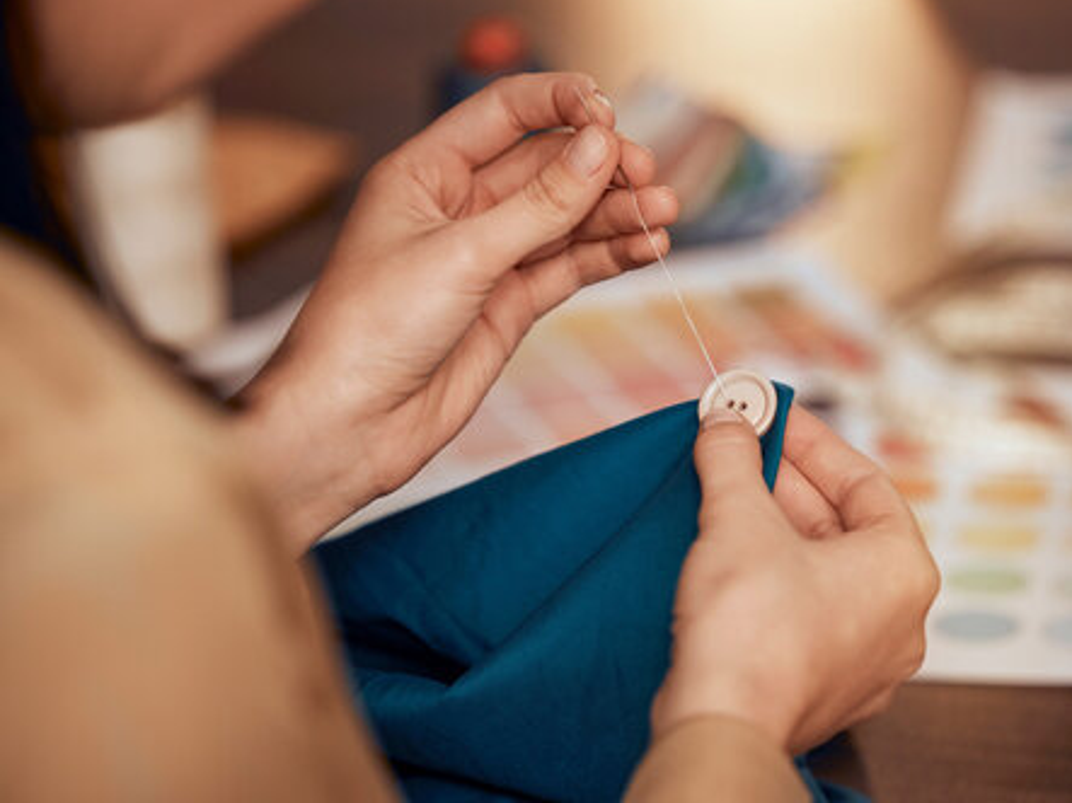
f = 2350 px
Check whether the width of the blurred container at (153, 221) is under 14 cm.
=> Yes
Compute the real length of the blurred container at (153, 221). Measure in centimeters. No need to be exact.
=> Best guess, 12 cm.
